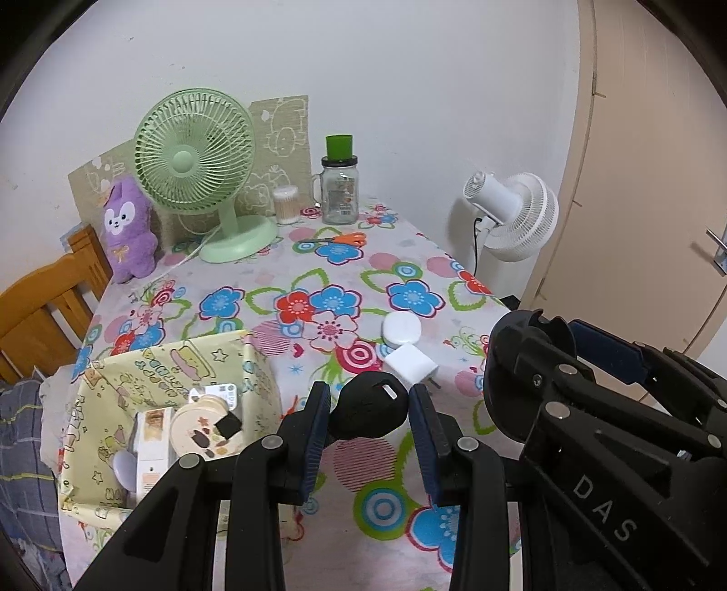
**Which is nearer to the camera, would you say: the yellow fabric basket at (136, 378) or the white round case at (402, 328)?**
The yellow fabric basket.

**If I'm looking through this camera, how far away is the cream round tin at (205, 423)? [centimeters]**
18.4 cm.

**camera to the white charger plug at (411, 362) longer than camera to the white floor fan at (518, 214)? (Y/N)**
N.

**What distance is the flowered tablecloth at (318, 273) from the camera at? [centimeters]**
43.5 cm.

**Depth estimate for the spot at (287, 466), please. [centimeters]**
7.2 cm.

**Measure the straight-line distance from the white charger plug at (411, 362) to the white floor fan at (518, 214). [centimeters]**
62.4 cm.

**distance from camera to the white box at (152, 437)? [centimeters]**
19.8 cm.

